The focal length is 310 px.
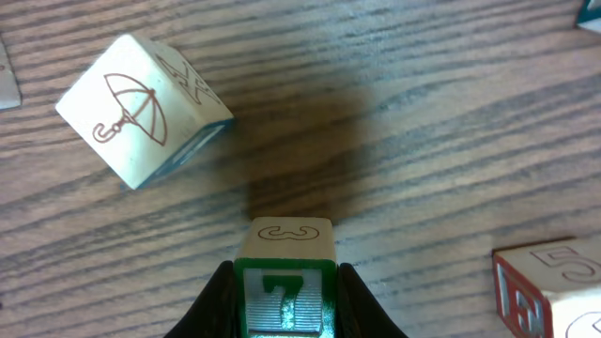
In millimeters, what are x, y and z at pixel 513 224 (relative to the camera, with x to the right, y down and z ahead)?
(79, 21, 111)

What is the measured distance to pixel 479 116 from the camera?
0.103 metres

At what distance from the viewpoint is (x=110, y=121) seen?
0.080 metres

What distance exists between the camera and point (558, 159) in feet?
0.344

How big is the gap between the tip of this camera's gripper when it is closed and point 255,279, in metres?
0.017

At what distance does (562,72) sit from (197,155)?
12.7 centimetres

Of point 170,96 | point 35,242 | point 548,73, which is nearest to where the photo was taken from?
point 170,96

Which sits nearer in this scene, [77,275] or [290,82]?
[290,82]

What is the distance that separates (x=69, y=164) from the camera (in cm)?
11.6

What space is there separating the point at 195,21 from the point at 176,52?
0.041 ft

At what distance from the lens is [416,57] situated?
10.0cm

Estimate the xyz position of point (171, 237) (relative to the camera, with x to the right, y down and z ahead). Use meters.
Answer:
(-0.050, 0.027, 0.120)

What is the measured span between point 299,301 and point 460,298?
0.245 ft

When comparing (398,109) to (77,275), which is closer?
(398,109)

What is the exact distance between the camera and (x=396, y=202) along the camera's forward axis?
0.112 meters

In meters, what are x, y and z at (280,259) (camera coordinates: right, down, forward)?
(-0.005, 0.024, 0.081)

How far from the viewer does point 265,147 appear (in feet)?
0.360

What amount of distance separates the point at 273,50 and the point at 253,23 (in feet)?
0.035

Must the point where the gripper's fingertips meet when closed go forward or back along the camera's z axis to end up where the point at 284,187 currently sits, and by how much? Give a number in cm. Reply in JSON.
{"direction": "forward", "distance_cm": 1.8}

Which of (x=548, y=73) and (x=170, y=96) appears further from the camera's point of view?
(x=548, y=73)

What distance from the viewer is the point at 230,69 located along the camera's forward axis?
0.105 metres

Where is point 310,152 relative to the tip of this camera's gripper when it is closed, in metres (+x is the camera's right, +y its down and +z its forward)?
(0.005, -0.040, 0.014)

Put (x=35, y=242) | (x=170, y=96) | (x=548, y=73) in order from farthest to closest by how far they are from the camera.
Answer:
(x=35, y=242) > (x=548, y=73) > (x=170, y=96)

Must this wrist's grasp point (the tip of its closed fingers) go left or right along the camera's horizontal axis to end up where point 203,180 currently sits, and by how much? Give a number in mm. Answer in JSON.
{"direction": "left", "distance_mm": 35}

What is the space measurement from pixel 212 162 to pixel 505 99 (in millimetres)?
104

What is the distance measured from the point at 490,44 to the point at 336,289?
91mm

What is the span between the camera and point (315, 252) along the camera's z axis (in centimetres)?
8.4
